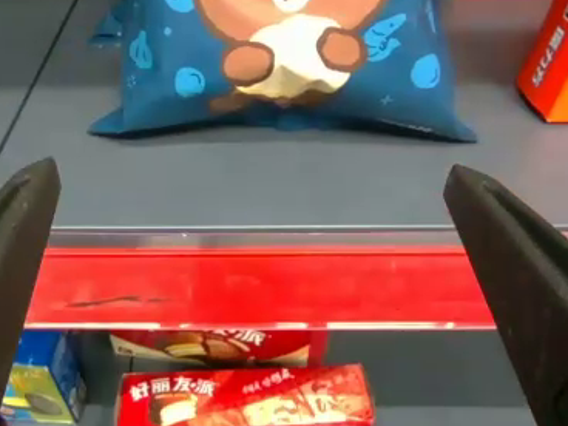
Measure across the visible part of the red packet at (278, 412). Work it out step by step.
True size ≈ 24.1 cm
Endpoints: (119, 412), (372, 412)
Size in the image = 372 - 119 = 253 px
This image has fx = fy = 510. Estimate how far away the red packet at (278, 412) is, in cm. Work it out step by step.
Distance = focal length * true size / size in the image = 510 * 24.1 / 253 = 48.6 cm
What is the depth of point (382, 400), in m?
0.597
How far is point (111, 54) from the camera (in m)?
0.348
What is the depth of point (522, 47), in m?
0.353
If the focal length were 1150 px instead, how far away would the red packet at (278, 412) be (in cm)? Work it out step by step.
Distance = focal length * true size / size in the image = 1150 * 24.1 / 253 = 109.5 cm
